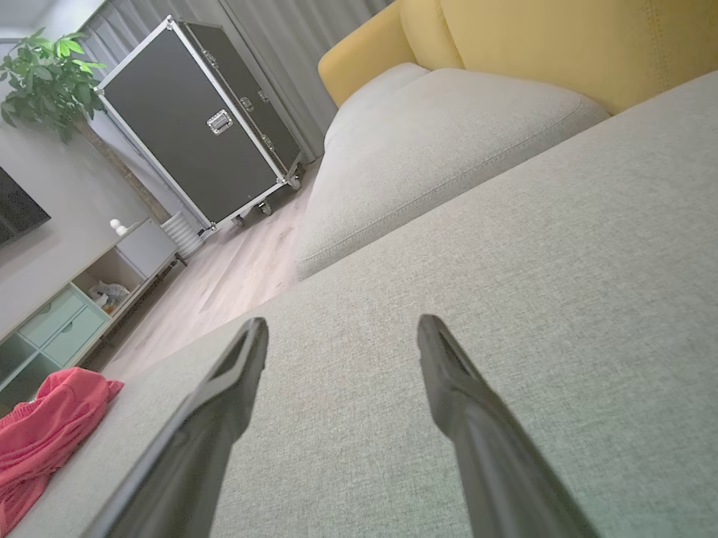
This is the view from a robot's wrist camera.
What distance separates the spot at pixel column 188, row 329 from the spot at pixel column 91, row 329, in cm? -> 77.2 cm
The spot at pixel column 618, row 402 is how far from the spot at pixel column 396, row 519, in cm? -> 11.4 cm
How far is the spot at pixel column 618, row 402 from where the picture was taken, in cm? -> 16.0 cm
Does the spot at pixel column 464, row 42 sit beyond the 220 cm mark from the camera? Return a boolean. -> False
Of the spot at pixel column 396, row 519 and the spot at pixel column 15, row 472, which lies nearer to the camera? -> The spot at pixel column 396, row 519
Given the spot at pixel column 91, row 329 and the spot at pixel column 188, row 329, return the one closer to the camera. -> The spot at pixel column 188, row 329
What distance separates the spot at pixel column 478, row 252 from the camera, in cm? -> 29.8 cm
